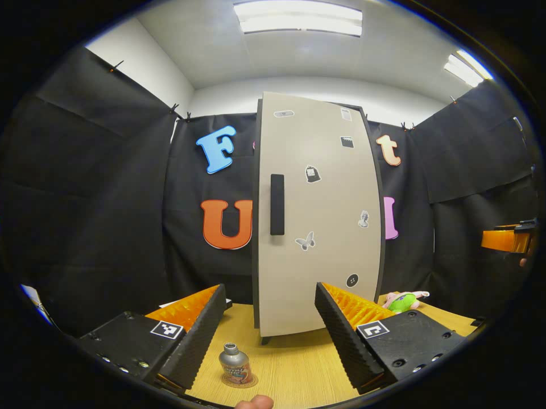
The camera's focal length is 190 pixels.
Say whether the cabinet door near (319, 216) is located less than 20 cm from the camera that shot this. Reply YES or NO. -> NO
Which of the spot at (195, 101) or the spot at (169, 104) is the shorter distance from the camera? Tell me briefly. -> The spot at (169, 104) is the nearer one.
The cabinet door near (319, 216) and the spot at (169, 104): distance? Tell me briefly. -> 195.1 cm
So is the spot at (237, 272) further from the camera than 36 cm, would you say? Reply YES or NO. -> YES
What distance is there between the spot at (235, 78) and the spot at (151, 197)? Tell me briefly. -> That's roughly 197.6 cm.
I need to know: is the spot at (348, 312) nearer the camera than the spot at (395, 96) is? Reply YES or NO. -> YES
